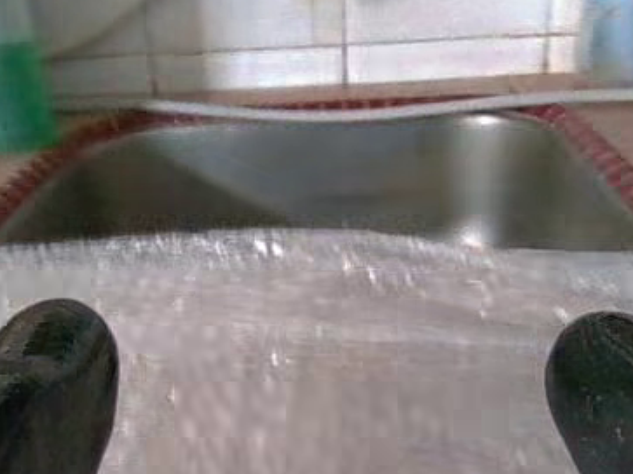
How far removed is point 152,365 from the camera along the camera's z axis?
9.26 inches

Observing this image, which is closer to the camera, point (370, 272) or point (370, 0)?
point (370, 272)

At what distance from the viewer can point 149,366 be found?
0.234m

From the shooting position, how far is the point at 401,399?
0.209 meters

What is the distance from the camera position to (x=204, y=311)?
0.866ft

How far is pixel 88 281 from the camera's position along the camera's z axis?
0.295m

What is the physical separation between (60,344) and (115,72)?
655 mm

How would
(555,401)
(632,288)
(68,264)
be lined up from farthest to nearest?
(68,264) → (632,288) → (555,401)

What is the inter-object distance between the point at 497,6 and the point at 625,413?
63.9 centimetres

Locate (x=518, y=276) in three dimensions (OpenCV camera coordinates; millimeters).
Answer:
(78, 16, 276)

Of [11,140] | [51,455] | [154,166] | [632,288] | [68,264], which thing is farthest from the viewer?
[154,166]

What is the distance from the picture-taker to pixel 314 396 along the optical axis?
0.699ft

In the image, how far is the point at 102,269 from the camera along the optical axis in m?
0.306

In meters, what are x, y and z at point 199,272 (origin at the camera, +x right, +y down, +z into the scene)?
(-0.049, 0.015, 0.292)

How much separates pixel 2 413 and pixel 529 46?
2.237ft

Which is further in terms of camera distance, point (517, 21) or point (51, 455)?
point (517, 21)

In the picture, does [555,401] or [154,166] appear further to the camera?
[154,166]

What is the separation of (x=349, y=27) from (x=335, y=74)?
0.147ft

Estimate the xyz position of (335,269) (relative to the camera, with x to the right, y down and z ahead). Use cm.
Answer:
(0.7, 1.3, 28.2)

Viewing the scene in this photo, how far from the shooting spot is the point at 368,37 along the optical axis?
68.2 cm

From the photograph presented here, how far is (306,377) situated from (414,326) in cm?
4.5

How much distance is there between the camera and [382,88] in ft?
2.232

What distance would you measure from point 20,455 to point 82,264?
25.6cm
